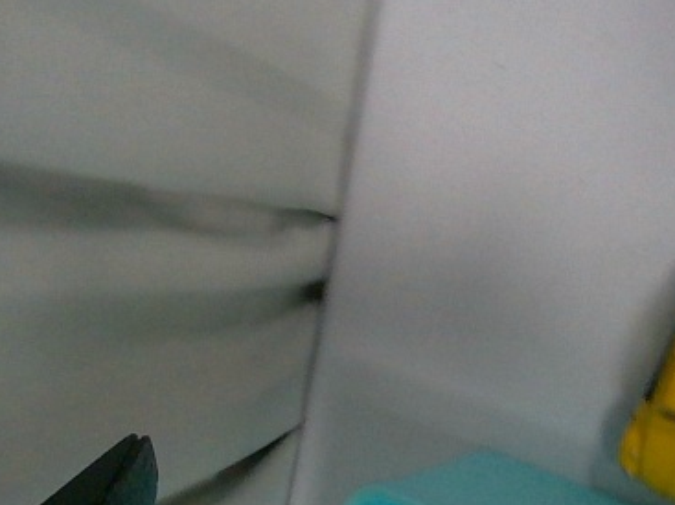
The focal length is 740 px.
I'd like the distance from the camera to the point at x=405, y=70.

37.6 cm

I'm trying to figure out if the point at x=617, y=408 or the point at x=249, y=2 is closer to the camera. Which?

The point at x=249, y=2

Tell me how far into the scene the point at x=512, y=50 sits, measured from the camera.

35.1 cm

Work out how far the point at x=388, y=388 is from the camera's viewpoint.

37.6 cm

